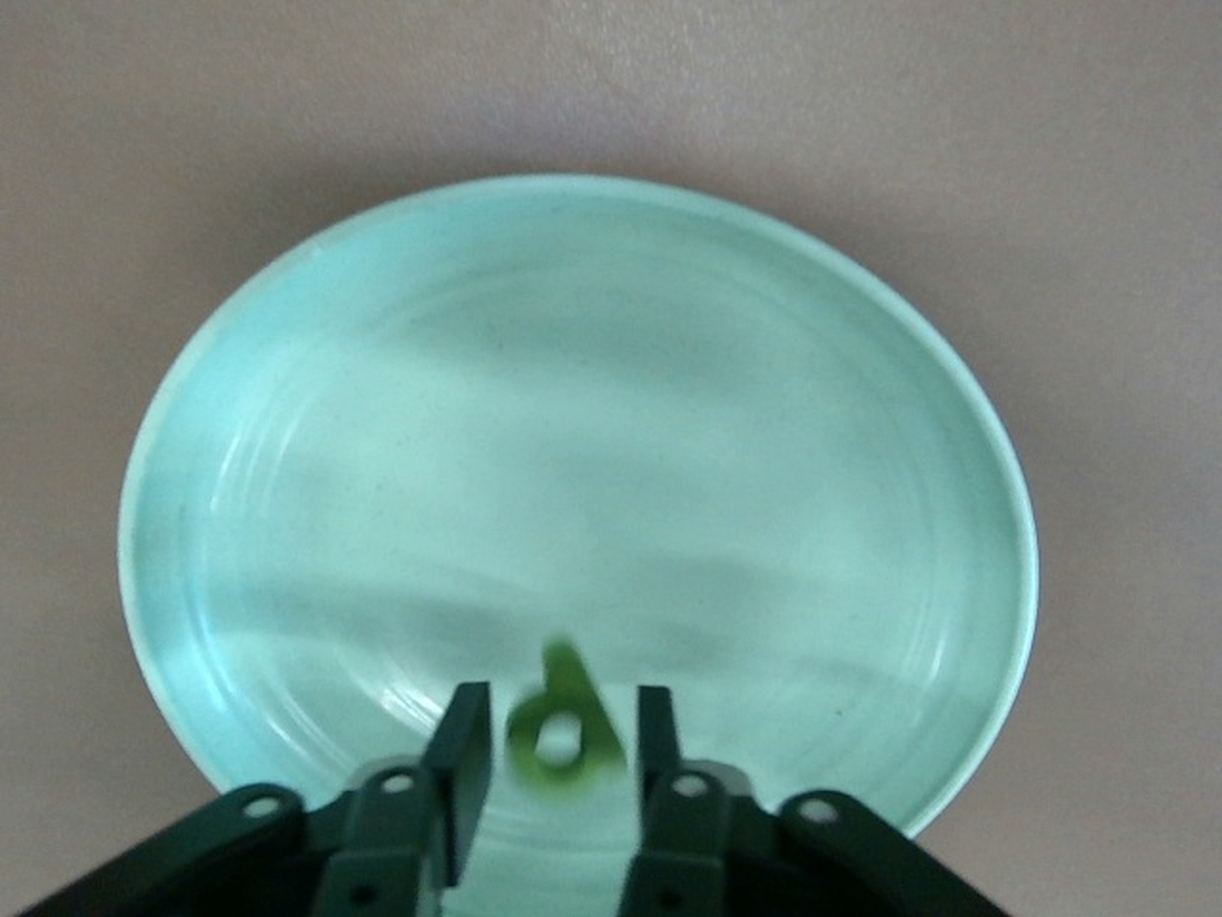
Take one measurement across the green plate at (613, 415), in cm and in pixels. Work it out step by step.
Real size: about 18.3 cm
Edges: (128, 474), (1032, 518)
Size in pixels = sqrt((1032 - 128)^2 + (518 - 474)^2) = 905 px
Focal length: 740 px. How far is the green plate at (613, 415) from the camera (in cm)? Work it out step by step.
Depth = focal length * real size / size in pixels = 740 * 18.3 / 905 = 15.0 cm
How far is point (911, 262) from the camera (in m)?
0.153
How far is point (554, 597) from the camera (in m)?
0.184
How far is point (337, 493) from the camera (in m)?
0.173
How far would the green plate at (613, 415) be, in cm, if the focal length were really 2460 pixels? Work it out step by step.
Depth = focal length * real size / size in pixels = 2460 * 18.3 / 905 = 49.7 cm
